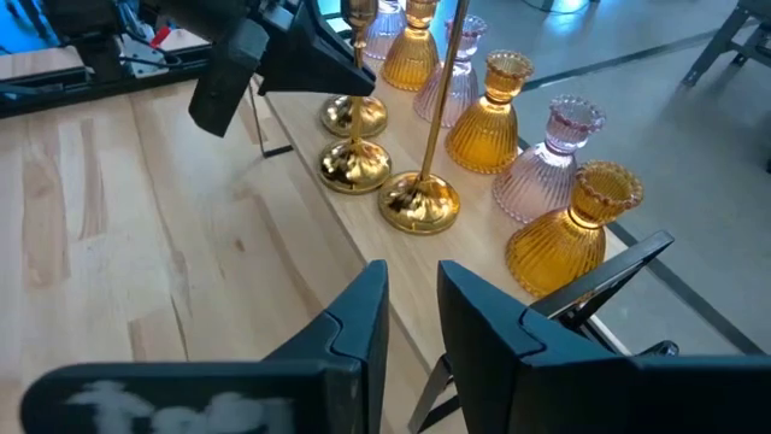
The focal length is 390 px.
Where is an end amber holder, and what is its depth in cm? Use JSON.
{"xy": [555, 248], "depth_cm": 26.5}
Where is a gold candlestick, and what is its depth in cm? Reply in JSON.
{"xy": [418, 200], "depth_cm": 31.1}
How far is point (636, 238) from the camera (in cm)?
160.5
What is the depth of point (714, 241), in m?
1.624
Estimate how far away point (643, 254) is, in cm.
27.0
